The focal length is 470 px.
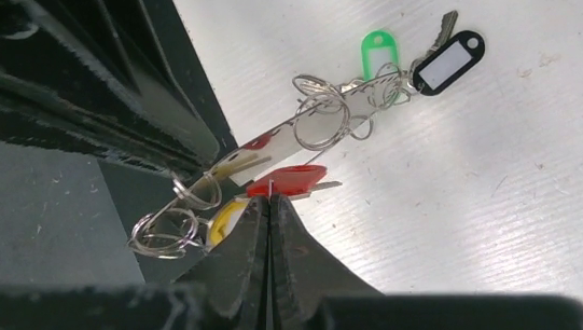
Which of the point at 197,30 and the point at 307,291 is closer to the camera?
the point at 307,291

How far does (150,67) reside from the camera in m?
0.141

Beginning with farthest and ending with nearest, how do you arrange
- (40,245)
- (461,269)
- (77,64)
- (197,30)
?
(40,245) → (197,30) → (461,269) → (77,64)

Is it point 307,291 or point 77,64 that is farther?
point 77,64

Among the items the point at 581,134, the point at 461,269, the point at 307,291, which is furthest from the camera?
the point at 461,269

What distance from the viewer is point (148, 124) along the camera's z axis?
125 mm

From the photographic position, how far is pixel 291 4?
0.324 meters

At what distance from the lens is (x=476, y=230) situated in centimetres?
29.2

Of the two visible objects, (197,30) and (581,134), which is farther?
(197,30)

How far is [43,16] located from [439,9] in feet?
0.837

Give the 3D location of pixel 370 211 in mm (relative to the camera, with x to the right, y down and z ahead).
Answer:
(52, 31, 314)

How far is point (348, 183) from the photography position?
1.046 ft

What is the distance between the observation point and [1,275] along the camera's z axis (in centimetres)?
44.9

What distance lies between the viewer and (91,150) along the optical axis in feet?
0.403

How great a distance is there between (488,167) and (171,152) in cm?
21.5

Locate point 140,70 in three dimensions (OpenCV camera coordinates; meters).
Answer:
(-0.044, -0.028, 0.134)

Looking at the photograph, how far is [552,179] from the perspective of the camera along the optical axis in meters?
0.275

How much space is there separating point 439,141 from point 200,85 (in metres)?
0.179

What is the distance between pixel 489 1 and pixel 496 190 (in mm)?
114

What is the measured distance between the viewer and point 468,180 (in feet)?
0.955

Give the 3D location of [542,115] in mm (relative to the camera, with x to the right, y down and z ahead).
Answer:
(146, -29, 274)

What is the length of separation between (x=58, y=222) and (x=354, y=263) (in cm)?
27.2

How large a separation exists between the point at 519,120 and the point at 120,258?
0.322 m
